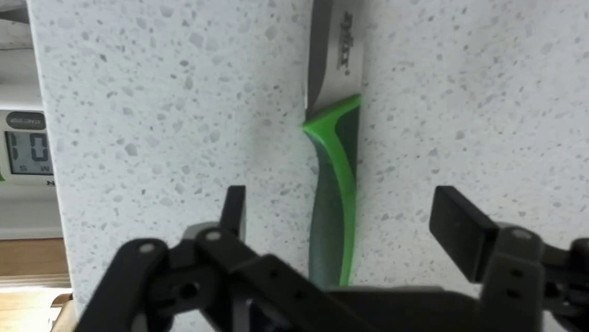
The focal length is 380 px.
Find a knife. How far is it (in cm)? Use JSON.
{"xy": [336, 27], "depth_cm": 14.9}
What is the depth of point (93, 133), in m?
0.15
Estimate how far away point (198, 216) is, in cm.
17.1
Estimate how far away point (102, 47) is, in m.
0.14
